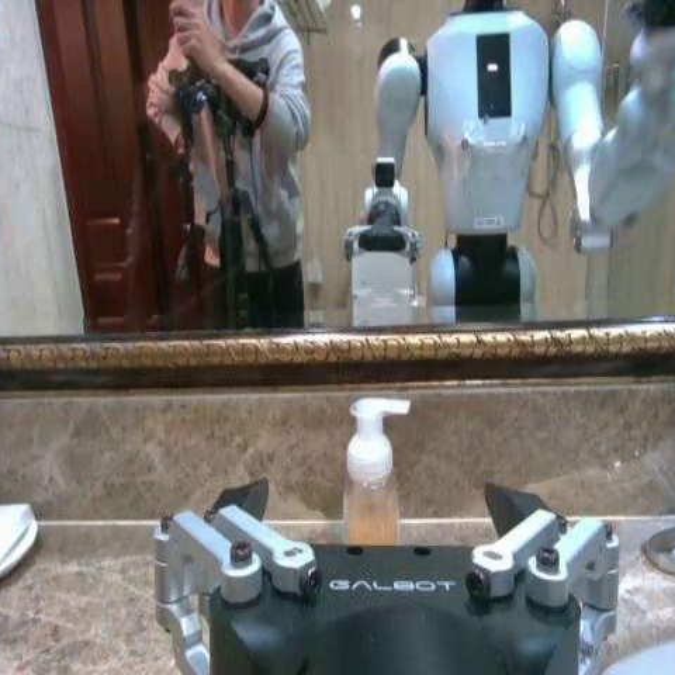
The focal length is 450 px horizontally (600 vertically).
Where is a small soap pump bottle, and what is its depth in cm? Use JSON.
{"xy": [371, 491], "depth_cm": 39.1}
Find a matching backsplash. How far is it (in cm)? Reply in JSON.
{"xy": [616, 449], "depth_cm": 48.6}
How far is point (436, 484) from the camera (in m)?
0.505
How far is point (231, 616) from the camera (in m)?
0.114
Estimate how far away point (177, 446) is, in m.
0.516
